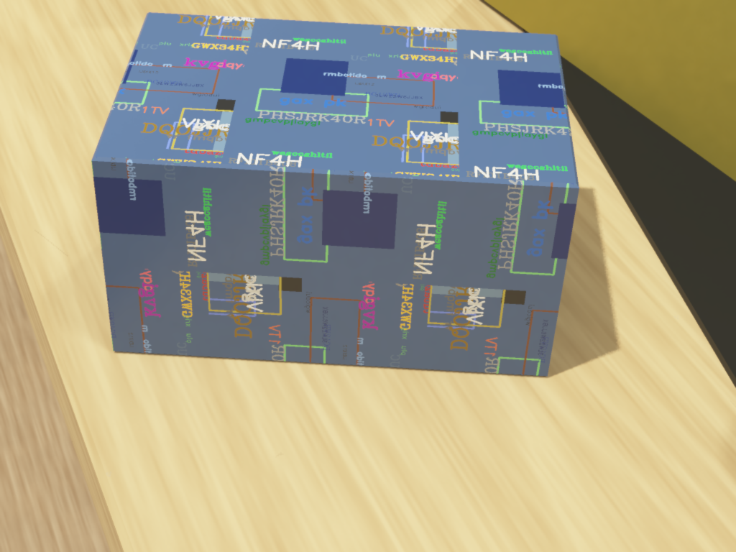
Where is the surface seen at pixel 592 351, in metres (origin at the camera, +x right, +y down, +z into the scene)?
(0.064, 0.022, 0.372)

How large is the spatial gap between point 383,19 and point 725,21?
15.2cm

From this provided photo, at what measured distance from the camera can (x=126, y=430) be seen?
341mm

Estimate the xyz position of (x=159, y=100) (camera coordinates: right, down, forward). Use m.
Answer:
(-0.055, -0.046, 0.346)

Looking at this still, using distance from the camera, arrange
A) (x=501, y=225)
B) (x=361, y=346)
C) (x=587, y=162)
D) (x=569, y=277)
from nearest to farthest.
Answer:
(x=501, y=225) < (x=361, y=346) < (x=569, y=277) < (x=587, y=162)

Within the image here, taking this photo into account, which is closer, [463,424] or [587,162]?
[463,424]

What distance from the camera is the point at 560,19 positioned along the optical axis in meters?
0.495

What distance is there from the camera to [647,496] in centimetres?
33.0

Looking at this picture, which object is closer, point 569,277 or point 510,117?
point 510,117

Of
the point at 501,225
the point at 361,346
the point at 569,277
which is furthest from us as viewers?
the point at 569,277

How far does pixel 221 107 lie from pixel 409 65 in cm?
5.7

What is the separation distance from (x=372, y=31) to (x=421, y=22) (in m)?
0.148

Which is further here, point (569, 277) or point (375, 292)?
point (569, 277)

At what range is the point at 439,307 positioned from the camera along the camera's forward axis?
0.349 meters

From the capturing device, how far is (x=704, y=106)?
1.446 feet

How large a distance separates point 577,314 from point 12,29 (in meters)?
0.257

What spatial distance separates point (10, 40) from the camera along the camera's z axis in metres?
0.500

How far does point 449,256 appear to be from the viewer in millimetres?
338

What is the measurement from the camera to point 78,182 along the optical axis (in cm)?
42.8

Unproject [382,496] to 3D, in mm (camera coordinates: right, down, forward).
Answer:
(4, 55, 327)

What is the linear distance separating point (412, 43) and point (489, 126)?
0.155 feet

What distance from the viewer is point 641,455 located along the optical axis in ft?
1.120

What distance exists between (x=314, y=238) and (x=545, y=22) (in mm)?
206
